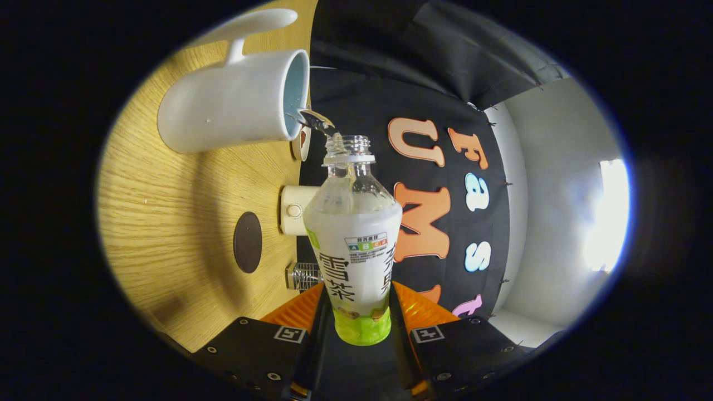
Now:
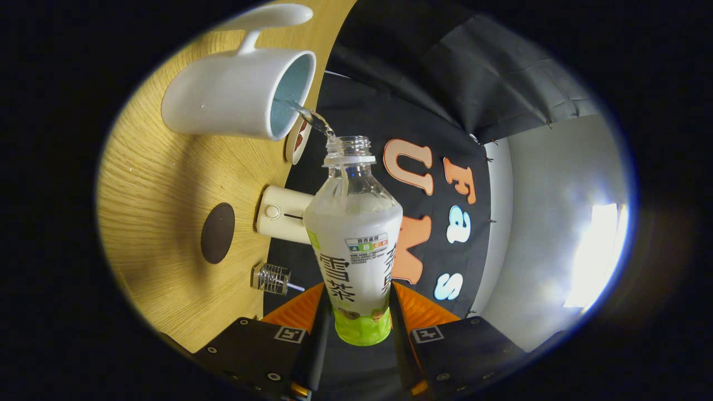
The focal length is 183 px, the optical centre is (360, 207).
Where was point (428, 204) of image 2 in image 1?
[442, 175]
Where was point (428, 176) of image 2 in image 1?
[436, 148]
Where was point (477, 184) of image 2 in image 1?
[485, 149]
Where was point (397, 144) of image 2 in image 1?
[399, 122]
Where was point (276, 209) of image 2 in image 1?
[297, 208]
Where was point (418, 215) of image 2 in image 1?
[434, 188]
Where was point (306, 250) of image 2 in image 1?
hidden
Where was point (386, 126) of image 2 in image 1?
[384, 107]
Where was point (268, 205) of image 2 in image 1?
[288, 205]
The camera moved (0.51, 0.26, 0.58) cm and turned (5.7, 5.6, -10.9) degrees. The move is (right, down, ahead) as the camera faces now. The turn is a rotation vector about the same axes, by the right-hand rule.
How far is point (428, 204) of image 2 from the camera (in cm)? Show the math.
In image 1: (442, 175)
Lens distortion: too large to triangulate
Depth ≈ 78.4 cm
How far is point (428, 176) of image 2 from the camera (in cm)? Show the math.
In image 1: (436, 148)
Lens distortion: too large to triangulate
Depth ≈ 81.4 cm
